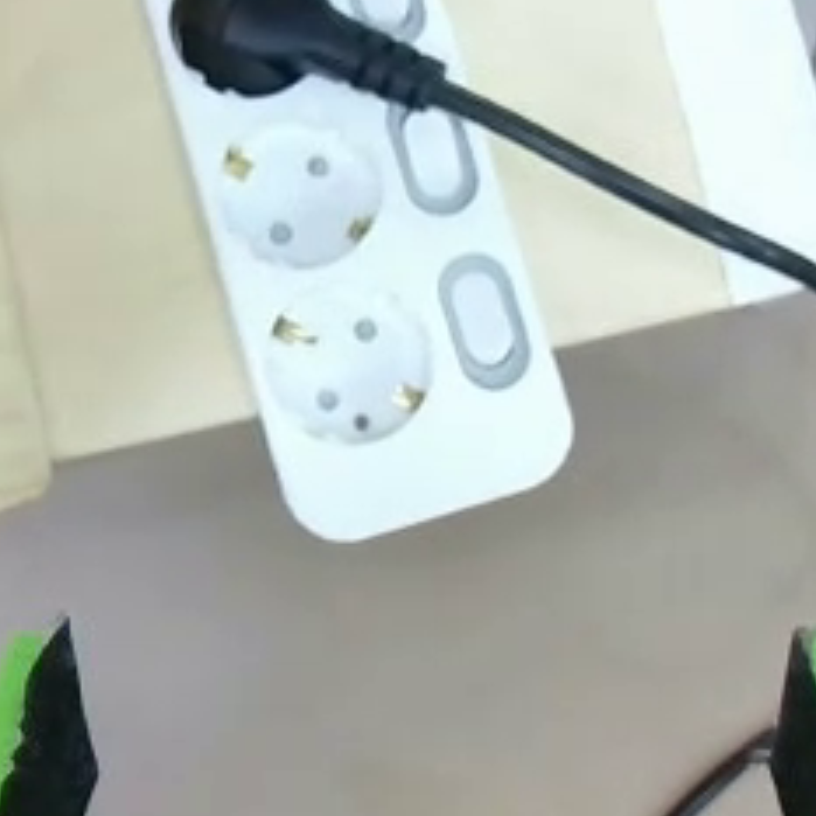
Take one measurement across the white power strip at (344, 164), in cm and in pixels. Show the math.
Real size ≈ 6.4 cm
Endpoints: (203, 208), (465, 128)
Size in the image = √((465 - 203)² + (208 - 128)²) = 274 px
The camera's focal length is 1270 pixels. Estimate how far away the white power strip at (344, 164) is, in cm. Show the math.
Depth = focal length × real size / size in the image = 1270 × 6.4 / 274 = 29.7 cm
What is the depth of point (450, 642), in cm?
37.8
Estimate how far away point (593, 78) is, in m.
0.341
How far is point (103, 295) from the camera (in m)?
0.330
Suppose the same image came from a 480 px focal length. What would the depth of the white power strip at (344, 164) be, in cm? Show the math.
Depth = focal length × real size / size in the image = 480 × 6.4 / 274 = 11.2 cm
